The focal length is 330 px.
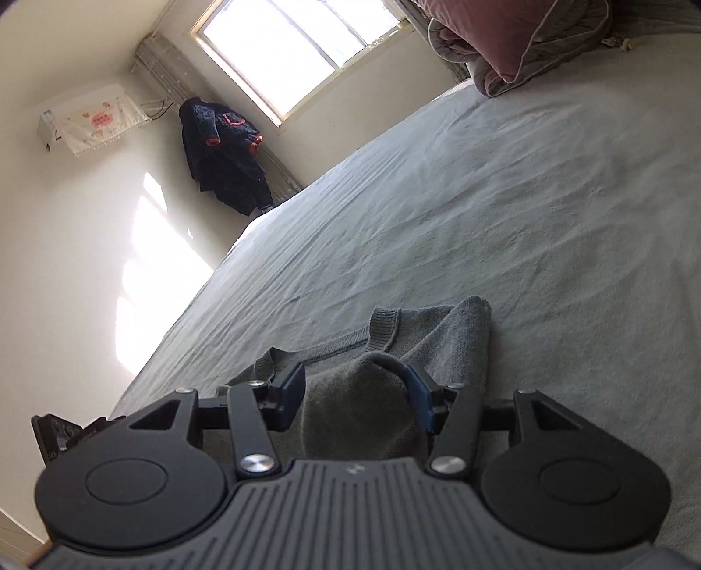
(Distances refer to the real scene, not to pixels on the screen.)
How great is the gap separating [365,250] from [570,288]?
0.321 metres

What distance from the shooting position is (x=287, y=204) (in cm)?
160.6

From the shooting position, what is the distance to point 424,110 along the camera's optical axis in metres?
1.121

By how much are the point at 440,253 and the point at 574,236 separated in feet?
0.473

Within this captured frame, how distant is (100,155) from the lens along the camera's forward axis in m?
1.709

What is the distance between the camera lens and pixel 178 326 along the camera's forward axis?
1.244m

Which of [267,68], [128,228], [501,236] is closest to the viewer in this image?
[501,236]

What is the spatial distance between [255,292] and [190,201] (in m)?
2.071

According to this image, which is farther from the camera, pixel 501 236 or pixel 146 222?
pixel 146 222

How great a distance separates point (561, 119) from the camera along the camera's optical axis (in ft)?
1.096

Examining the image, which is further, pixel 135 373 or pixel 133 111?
pixel 133 111

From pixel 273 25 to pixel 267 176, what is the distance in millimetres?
1374

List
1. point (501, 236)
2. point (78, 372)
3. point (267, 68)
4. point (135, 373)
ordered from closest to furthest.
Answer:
point (501, 236), point (78, 372), point (135, 373), point (267, 68)

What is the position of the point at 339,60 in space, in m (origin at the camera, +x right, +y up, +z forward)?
(-0.112, 1.814, 2.109)

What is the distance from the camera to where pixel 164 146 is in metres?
2.217

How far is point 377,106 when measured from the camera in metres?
2.193

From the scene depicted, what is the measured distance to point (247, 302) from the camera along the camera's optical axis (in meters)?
0.704

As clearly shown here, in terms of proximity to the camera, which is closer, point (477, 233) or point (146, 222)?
point (477, 233)

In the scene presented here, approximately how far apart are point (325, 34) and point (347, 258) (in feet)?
8.093

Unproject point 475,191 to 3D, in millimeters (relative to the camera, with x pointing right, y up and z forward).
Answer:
(149, 122, 370)

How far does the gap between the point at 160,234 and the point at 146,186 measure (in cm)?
42.4

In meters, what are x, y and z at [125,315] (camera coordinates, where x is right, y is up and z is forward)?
(-1.420, -0.150, 1.660)

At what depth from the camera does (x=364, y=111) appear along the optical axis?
2242mm
